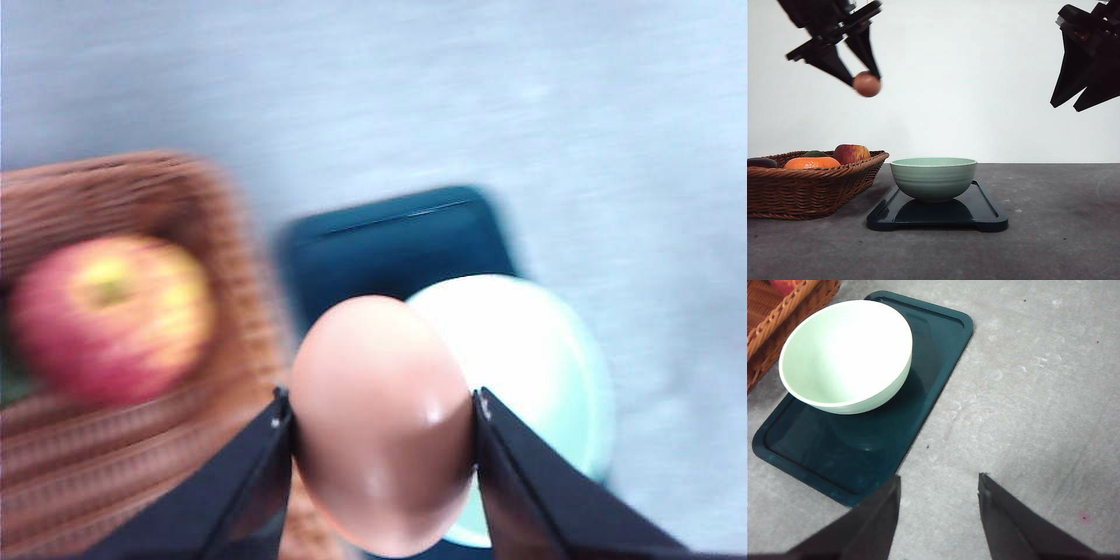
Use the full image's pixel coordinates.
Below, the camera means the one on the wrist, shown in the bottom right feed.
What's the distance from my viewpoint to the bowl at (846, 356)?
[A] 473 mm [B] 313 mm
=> B
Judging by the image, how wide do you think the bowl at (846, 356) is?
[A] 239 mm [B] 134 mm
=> B
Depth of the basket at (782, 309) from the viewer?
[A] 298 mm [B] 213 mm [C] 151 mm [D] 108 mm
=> A
